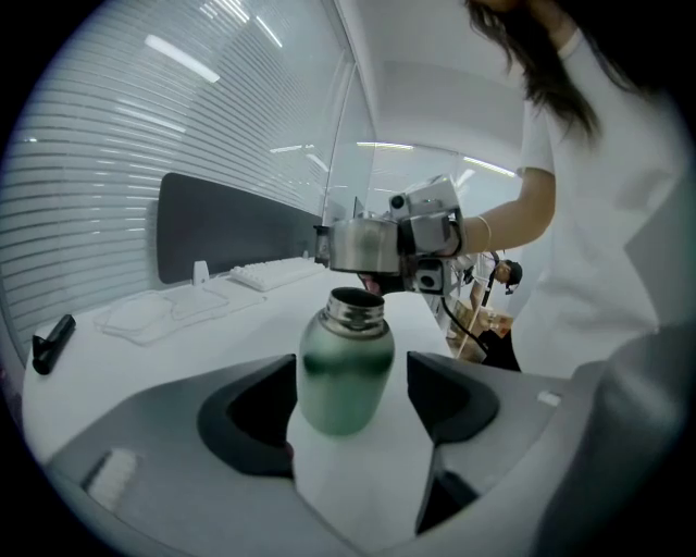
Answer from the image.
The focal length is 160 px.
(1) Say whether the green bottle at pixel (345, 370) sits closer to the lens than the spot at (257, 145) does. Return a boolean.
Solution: true
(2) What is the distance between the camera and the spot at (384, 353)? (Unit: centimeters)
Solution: approximately 7.0cm
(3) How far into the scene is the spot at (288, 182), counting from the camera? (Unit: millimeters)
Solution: approximately 618mm
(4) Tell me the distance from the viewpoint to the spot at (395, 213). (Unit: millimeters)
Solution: approximately 202mm
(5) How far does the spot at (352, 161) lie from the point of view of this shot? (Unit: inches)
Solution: approximately 49.6in
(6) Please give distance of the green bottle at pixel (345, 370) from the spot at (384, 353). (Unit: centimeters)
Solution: approximately 1.9cm
